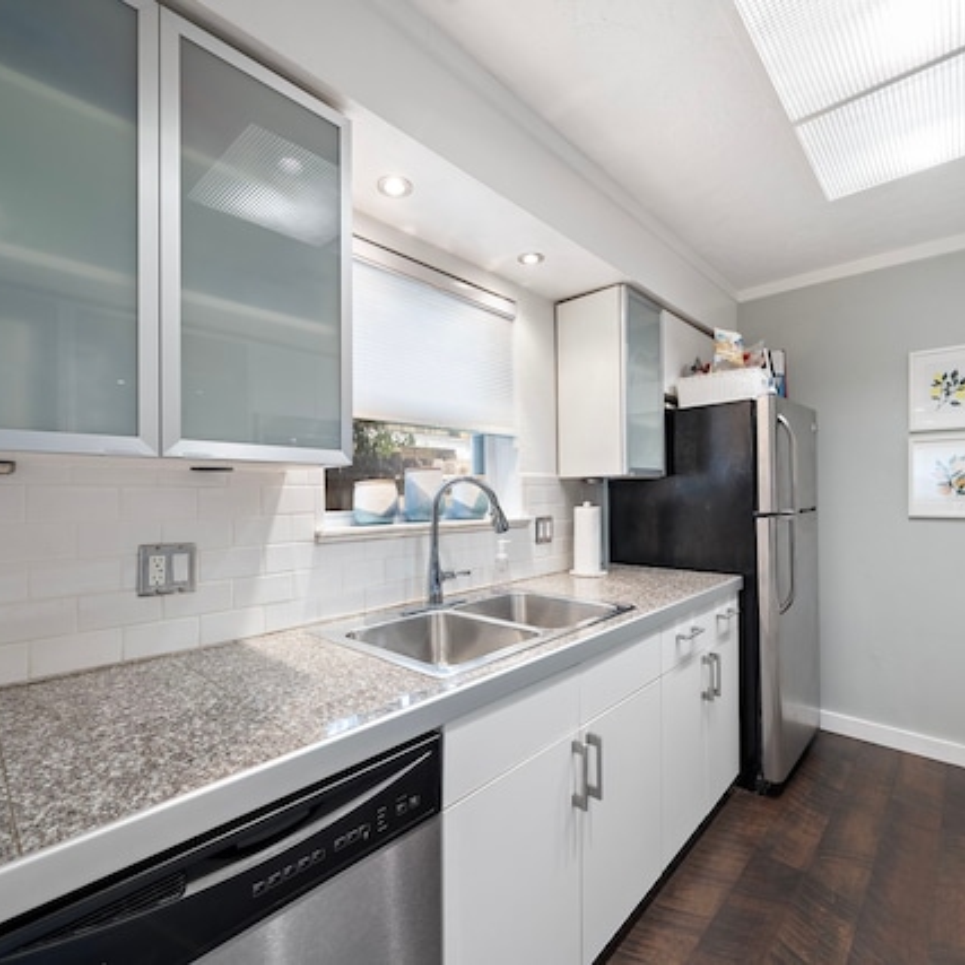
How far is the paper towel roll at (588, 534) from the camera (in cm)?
234.2
